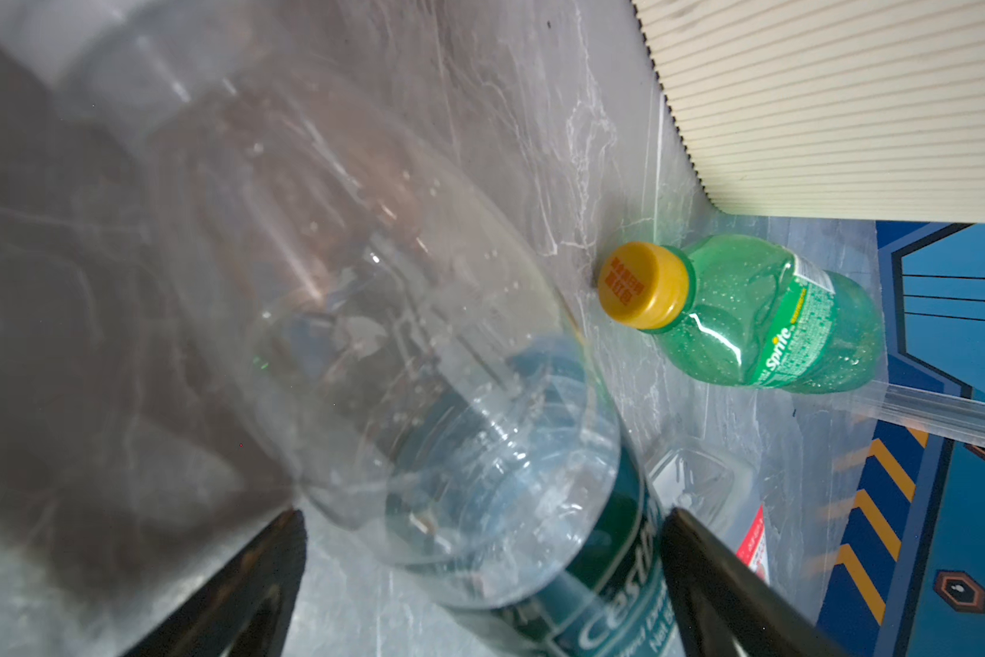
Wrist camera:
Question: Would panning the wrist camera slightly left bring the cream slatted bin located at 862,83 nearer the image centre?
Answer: no

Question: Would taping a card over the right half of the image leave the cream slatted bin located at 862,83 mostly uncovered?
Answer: no

